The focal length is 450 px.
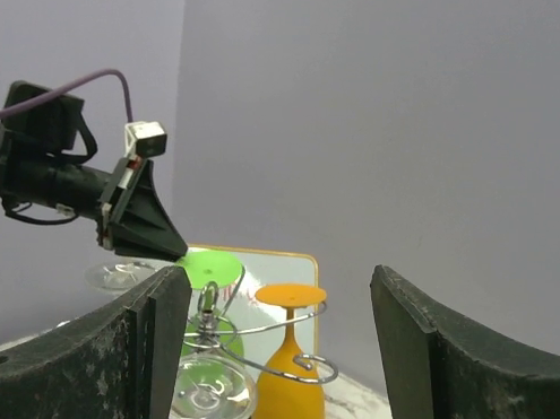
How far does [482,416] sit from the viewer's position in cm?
5.8

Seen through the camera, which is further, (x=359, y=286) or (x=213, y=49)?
(x=213, y=49)

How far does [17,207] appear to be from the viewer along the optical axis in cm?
48.6

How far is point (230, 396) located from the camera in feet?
1.03

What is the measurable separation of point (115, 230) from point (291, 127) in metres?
0.52

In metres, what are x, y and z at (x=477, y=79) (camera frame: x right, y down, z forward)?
(0.309, -0.203, 0.682)

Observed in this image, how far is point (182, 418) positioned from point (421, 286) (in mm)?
593

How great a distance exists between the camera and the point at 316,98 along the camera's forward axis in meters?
0.86

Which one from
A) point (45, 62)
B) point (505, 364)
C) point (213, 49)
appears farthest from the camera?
point (213, 49)

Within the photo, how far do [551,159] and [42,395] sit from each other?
2.382 feet

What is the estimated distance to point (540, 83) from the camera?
631mm

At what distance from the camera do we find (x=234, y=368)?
0.34 m

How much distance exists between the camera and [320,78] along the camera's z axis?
849 millimetres

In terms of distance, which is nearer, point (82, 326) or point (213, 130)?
point (82, 326)

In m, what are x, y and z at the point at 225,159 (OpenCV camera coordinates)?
(-0.124, -0.115, 1.031)

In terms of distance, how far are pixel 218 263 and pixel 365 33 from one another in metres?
0.52

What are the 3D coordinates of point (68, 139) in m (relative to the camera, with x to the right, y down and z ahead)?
(-0.227, -0.075, 0.483)

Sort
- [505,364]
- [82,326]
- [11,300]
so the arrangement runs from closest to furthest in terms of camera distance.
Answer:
1. [505,364]
2. [82,326]
3. [11,300]

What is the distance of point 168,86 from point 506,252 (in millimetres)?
813

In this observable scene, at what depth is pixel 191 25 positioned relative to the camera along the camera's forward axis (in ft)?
3.40

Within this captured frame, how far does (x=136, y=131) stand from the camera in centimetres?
49.9

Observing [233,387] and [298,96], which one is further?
[298,96]

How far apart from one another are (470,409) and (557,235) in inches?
27.83
